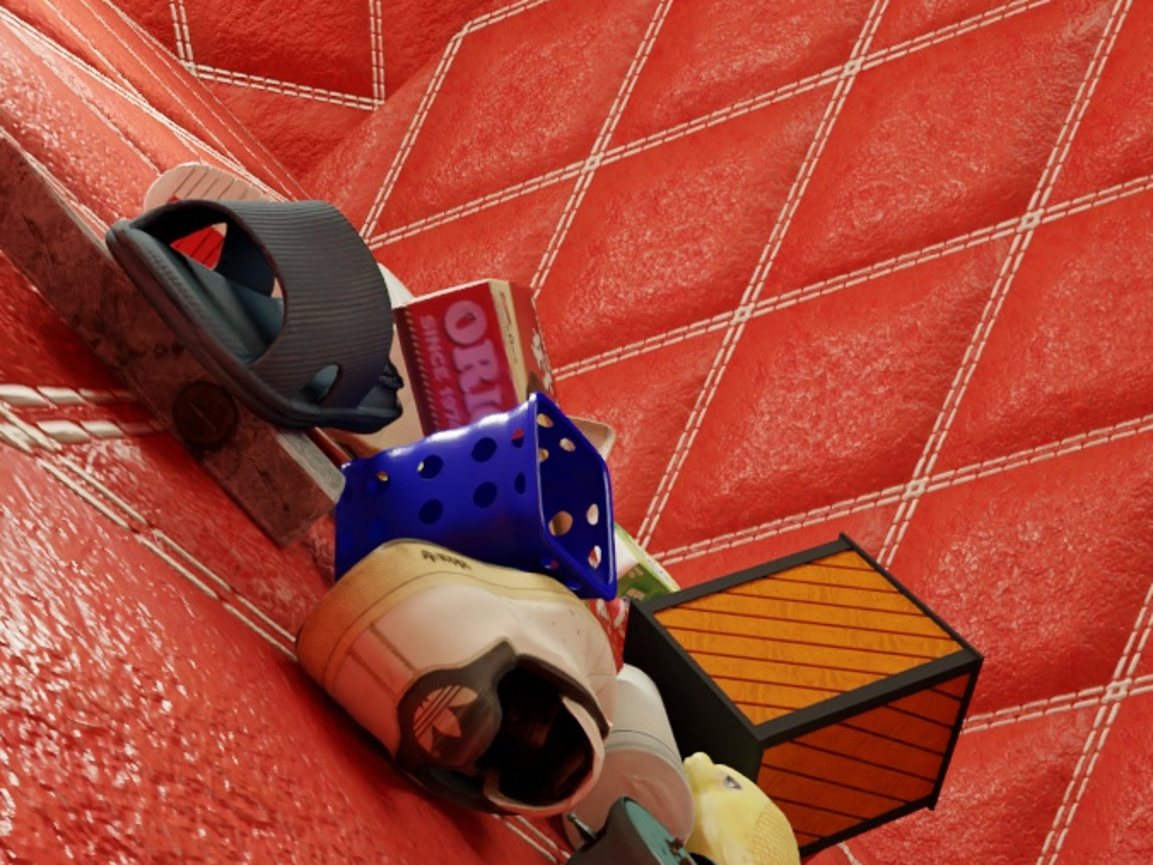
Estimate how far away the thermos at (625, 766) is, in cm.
87.2
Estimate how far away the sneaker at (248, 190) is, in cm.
104.4
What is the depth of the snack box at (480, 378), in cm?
87.7
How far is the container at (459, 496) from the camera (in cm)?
76.6
